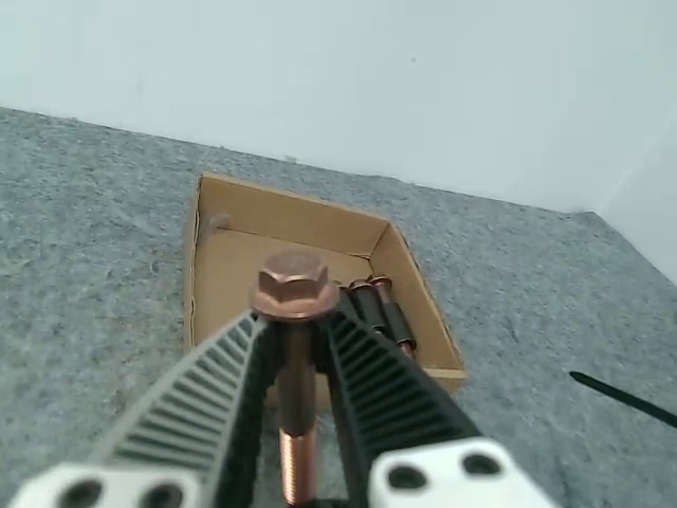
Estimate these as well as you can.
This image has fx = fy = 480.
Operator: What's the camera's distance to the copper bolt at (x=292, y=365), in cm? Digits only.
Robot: 13.1
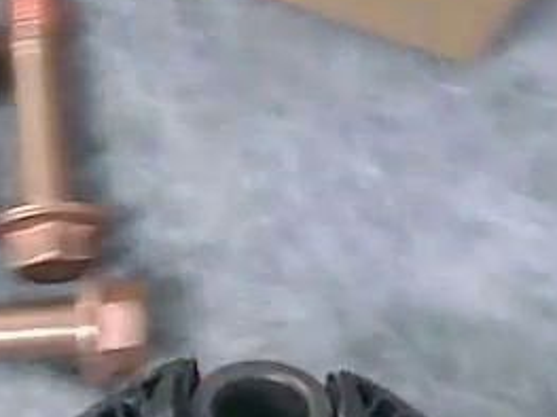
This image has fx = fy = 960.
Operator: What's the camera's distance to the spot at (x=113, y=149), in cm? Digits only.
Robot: 19.0
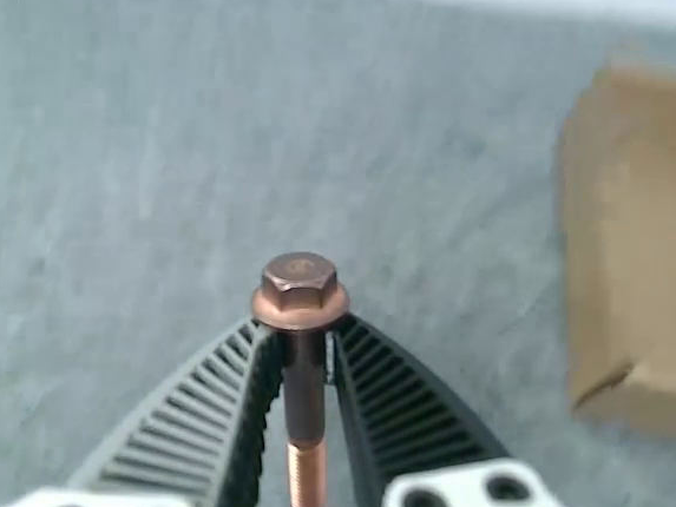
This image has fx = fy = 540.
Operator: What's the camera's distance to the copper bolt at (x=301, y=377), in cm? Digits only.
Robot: 12.4
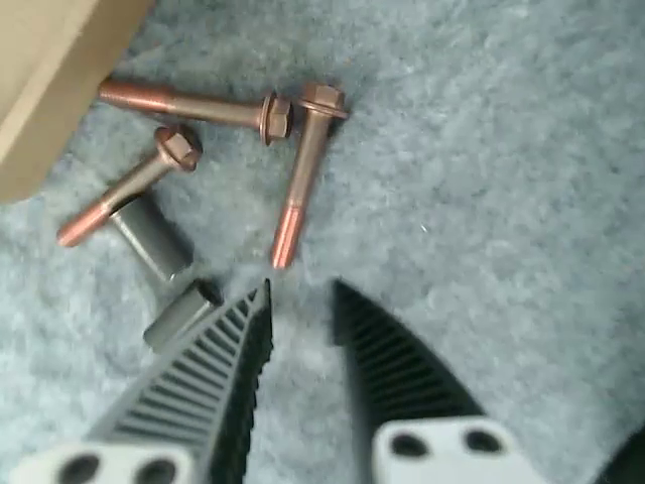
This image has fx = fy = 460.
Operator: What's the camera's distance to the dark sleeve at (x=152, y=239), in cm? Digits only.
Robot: 17.6
